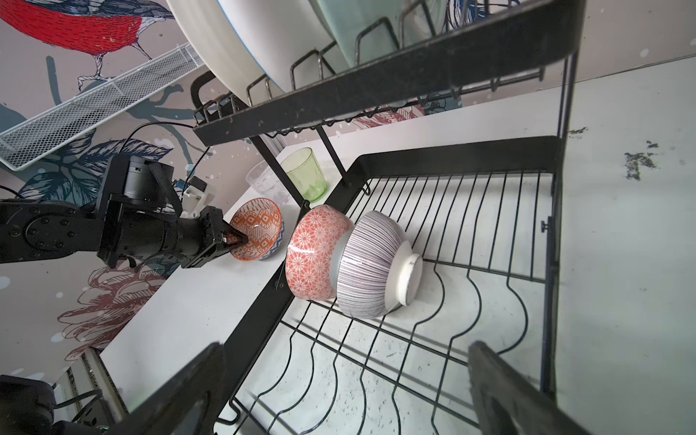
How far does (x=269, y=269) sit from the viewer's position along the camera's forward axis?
45.1 centimetres

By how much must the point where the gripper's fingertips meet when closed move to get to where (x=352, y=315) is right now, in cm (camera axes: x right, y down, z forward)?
(0.6, 4.4, 14.8)

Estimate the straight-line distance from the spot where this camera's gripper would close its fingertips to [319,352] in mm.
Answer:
229

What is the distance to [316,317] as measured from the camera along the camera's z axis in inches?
12.98

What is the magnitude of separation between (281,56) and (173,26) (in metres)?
0.800

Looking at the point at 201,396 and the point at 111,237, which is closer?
the point at 201,396

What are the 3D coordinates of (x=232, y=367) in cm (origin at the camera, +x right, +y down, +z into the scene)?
(-13.0, 16.3, 27.7)

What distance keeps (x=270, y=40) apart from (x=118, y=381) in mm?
597

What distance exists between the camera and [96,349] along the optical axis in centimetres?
55.4

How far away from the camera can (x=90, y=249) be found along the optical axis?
287 mm

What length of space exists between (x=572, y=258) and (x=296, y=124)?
0.291 metres

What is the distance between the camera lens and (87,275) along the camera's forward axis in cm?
54.8

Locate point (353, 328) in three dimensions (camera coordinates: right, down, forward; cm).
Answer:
(0.8, 13.0, 29.6)

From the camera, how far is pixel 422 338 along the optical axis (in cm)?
25.6

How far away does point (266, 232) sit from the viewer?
0.496 metres

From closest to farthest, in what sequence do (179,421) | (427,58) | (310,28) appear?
(179,421) → (427,58) → (310,28)

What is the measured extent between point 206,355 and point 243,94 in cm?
15.2

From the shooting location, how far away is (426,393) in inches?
8.84

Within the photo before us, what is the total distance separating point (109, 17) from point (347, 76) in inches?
31.99

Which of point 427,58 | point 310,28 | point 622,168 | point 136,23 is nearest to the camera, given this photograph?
point 427,58

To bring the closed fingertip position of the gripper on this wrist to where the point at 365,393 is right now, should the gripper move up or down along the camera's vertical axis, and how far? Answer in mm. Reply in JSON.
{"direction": "down", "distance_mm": 118}

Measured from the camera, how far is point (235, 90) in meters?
0.168

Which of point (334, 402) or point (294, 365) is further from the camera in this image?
point (294, 365)

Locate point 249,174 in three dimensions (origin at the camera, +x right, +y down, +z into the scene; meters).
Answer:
(-0.235, -0.089, 0.590)

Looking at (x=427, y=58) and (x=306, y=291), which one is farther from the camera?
(x=306, y=291)

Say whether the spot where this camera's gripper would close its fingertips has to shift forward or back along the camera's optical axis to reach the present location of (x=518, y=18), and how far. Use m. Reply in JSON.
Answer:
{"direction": "back", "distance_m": 0.018}

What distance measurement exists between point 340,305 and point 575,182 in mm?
316
